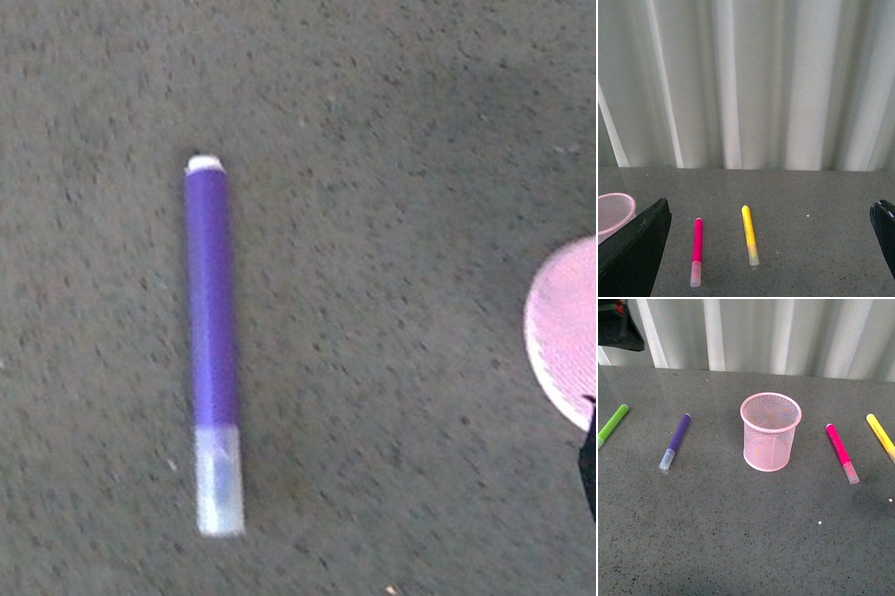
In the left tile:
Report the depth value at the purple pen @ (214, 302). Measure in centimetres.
28.9
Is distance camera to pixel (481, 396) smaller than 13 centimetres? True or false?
False.
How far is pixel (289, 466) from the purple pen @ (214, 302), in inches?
2.5
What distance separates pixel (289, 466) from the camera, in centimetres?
29.5
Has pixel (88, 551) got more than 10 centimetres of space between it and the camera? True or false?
True.
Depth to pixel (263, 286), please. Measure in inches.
12.0
